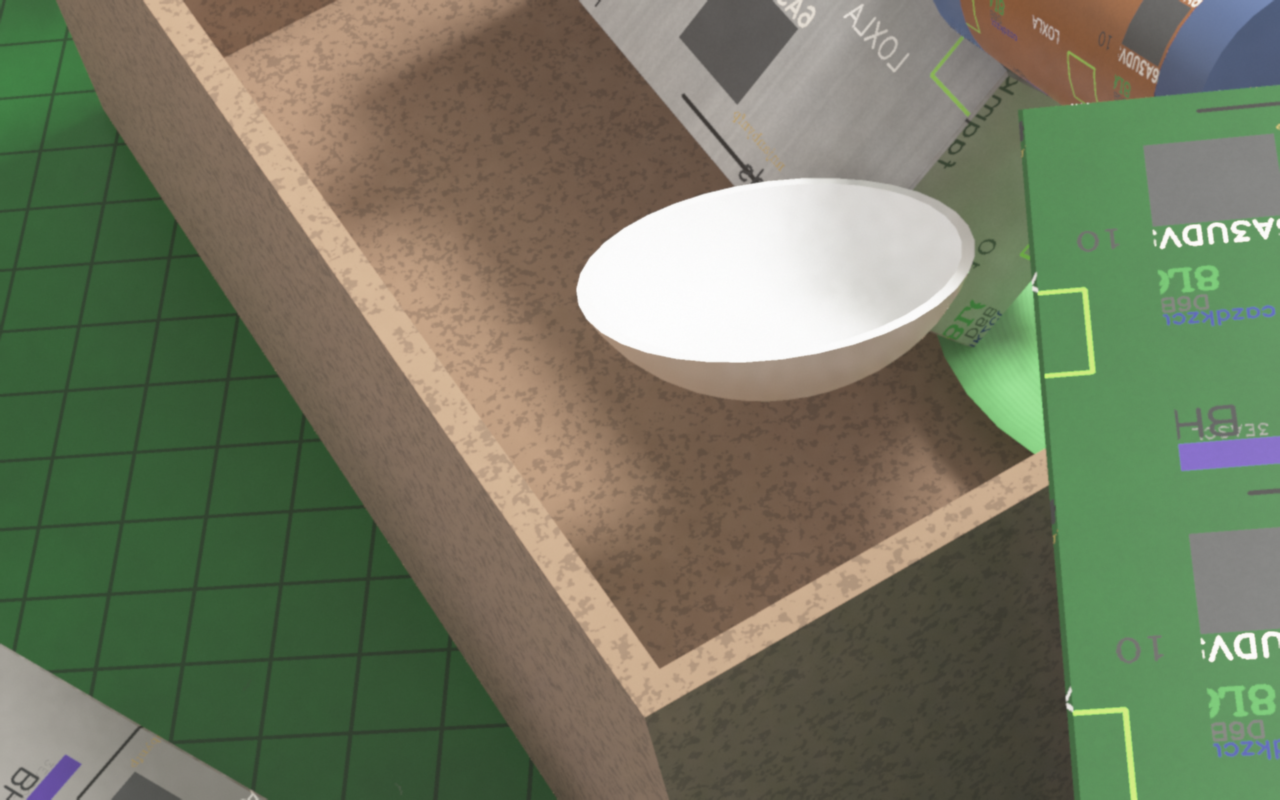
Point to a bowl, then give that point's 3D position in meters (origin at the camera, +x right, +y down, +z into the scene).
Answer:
(778,285), at (0.034, -0.028, 0.724)

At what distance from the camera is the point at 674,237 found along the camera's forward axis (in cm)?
72.5

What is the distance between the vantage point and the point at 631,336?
27.40 inches

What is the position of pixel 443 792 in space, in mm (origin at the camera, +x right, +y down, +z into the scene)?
(-50, 99, 743)

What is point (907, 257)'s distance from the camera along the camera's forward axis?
71.1cm

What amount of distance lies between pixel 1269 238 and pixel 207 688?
398mm

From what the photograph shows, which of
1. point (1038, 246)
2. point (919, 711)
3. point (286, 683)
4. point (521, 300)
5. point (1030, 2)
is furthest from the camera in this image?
point (521, 300)

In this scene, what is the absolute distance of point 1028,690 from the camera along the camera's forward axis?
61.3cm

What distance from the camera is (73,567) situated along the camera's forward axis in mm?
807

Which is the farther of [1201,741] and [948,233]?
[948,233]

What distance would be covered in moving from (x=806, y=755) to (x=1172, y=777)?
0.192 m

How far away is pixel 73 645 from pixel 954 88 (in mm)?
280

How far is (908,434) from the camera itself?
30.94 inches

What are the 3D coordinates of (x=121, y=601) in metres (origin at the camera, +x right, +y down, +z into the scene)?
(-0.141, 0.055, 0.797)

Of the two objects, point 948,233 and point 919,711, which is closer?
point 919,711

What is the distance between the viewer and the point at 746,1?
764 mm

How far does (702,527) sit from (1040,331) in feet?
1.100

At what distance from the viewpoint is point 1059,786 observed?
648mm
